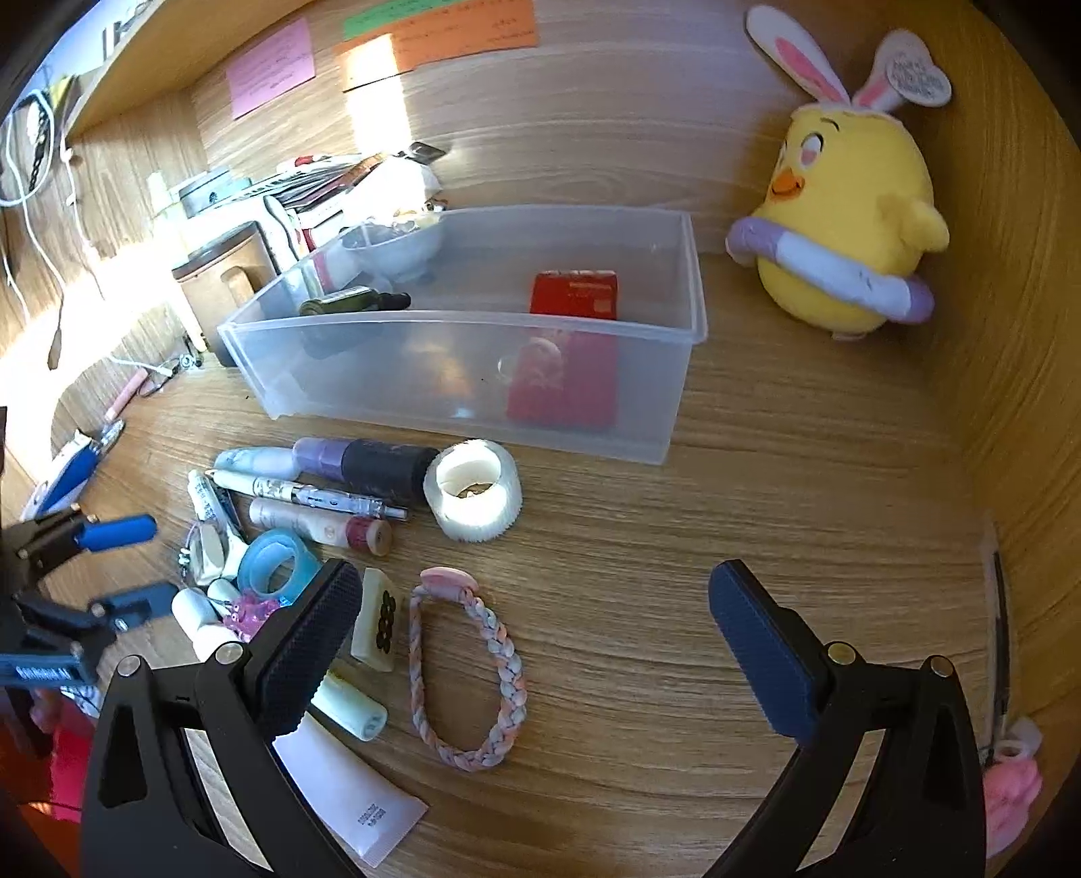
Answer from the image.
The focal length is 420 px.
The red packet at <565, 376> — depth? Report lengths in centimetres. 16.0
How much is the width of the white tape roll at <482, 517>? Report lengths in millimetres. 37
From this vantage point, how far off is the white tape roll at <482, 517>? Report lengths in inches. 6.2
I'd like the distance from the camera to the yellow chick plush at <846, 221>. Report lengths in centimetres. 16.4
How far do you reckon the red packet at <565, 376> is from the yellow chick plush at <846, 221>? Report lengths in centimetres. 20.0
